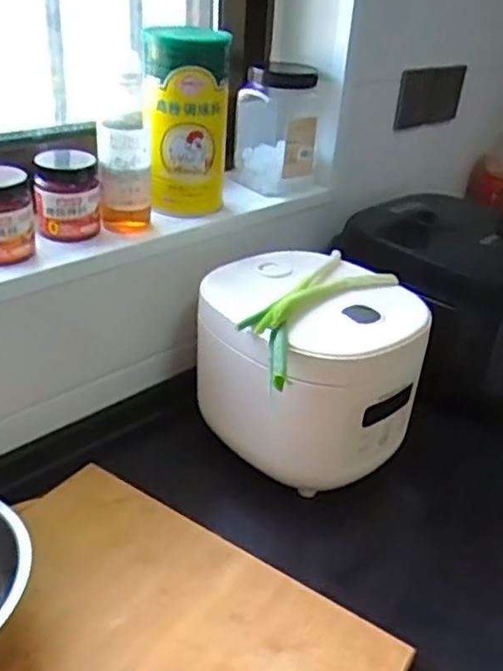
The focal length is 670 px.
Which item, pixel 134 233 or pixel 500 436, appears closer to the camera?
pixel 134 233

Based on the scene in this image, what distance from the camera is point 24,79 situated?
39.52 inches

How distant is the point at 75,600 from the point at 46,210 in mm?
392

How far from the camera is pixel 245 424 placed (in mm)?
709

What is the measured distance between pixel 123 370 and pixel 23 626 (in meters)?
0.335

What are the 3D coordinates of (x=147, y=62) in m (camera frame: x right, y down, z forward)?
(-0.120, -0.315, 0.771)

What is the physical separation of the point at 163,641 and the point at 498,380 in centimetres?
57.7

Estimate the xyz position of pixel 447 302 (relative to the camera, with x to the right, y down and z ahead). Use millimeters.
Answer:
(234, -39, 794)

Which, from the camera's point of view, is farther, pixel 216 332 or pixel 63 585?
pixel 216 332

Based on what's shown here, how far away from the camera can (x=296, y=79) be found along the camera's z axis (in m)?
0.874

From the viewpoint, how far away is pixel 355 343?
2.091 feet

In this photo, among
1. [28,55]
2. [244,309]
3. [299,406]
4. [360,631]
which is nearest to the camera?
[360,631]

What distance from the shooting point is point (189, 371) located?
86.5 cm

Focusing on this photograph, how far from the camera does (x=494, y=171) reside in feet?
3.856

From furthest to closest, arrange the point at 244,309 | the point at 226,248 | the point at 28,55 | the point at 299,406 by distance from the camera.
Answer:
1. the point at 28,55
2. the point at 226,248
3. the point at 244,309
4. the point at 299,406

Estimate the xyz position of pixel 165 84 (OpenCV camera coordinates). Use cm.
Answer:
(-9.7, -28.2, 75.0)

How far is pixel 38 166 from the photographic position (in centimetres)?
69.2

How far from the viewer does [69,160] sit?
0.725m

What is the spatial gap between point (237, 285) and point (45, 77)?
47.7 centimetres

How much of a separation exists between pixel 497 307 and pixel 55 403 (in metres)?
0.534

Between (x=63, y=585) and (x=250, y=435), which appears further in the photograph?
(x=250, y=435)

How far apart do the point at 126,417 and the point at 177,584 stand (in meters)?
0.292

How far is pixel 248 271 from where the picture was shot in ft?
2.470
